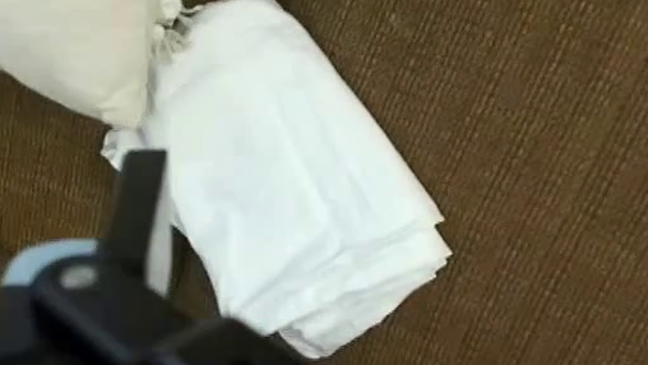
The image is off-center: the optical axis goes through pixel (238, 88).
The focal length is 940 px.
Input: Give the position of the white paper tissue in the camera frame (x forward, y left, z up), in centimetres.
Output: (52.9, -4.0, -7.3)
